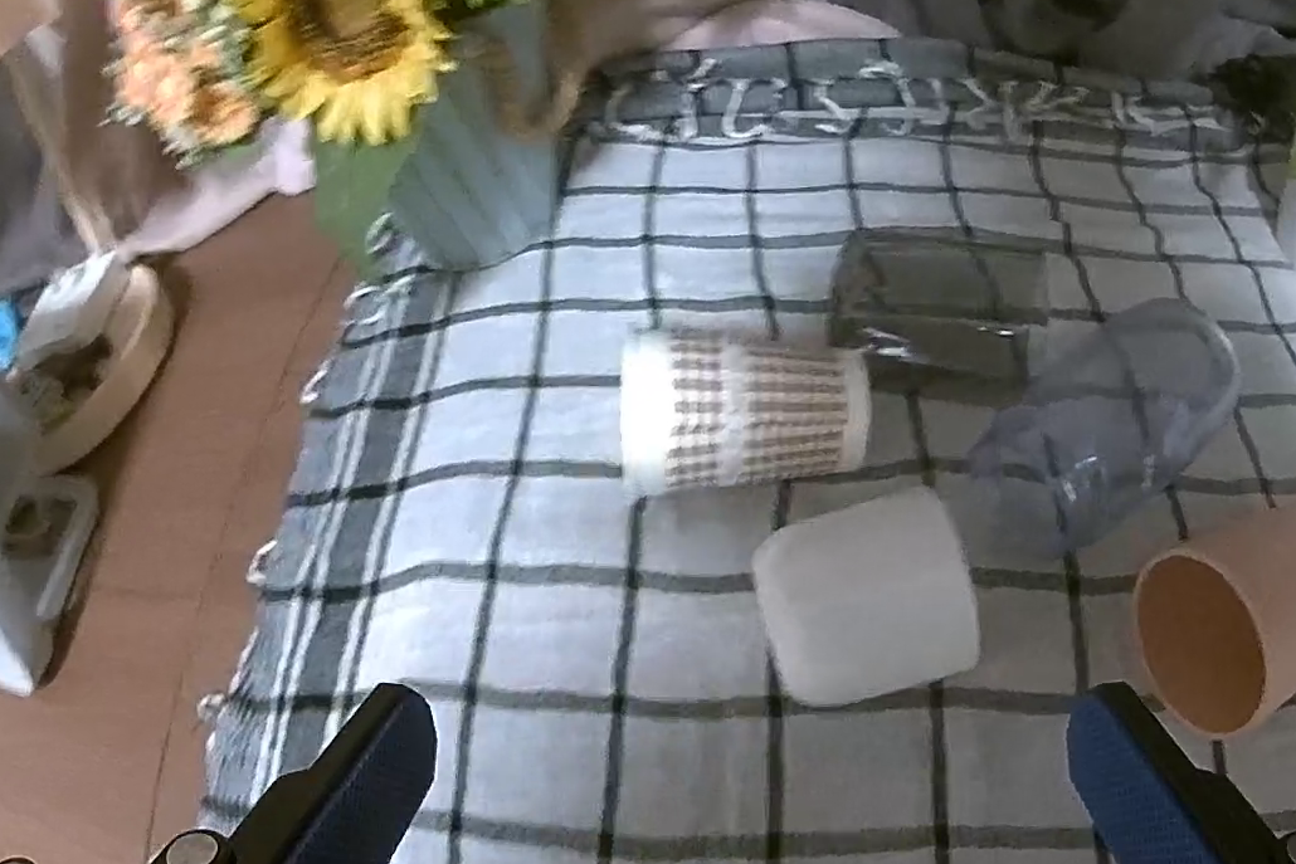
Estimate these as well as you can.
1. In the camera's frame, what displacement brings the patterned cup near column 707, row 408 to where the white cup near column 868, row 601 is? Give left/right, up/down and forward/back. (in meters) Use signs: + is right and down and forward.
[0.053, 0.065, -0.049]
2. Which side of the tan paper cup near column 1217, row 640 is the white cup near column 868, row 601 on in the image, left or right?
left
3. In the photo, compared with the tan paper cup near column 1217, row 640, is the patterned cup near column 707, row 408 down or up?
up
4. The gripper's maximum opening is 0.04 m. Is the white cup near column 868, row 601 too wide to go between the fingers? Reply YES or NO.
YES
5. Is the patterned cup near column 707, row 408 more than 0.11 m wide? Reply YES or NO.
NO
